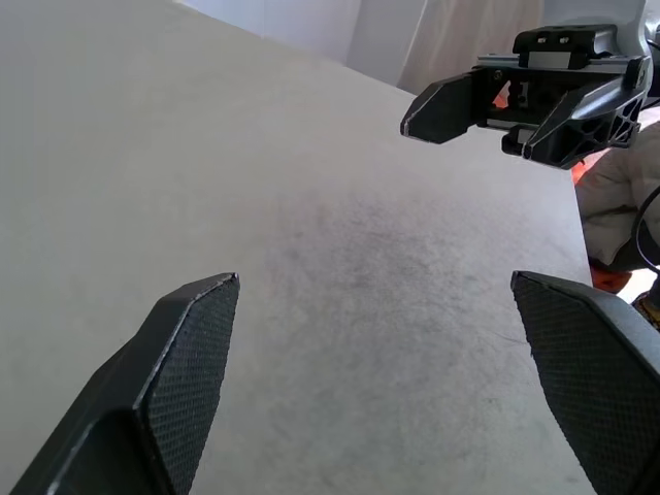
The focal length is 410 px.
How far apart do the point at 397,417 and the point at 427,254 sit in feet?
0.418

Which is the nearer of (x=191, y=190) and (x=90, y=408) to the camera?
(x=90, y=408)

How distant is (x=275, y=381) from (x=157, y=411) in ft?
0.429

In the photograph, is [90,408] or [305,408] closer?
[90,408]

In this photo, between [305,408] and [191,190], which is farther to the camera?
[191,190]

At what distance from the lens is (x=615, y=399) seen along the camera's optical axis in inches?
2.61

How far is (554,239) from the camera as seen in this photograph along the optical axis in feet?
1.107

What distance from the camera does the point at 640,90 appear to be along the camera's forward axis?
7.20 inches

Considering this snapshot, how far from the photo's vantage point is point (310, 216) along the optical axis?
0.924 ft

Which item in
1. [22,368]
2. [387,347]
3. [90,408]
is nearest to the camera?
[90,408]

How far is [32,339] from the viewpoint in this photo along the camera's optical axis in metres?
0.172

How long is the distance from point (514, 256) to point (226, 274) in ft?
0.870

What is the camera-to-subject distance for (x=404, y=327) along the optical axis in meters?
0.230

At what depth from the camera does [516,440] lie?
19.3 cm

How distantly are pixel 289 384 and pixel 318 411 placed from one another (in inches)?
0.72

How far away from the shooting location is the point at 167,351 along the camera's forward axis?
0.214 feet

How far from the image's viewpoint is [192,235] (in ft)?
0.781

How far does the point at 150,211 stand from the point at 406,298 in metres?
0.164

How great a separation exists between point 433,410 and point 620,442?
13.8 centimetres

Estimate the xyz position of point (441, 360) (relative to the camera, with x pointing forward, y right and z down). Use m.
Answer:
(0.218, 0.059, 0.059)

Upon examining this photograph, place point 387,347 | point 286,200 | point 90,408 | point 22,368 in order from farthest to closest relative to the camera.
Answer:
point 286,200, point 387,347, point 22,368, point 90,408

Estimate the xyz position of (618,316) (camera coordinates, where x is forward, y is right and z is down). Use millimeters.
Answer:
(70, 50, 11)

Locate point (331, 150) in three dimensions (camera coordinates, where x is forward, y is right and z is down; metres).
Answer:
(0.358, 0.000, -0.088)
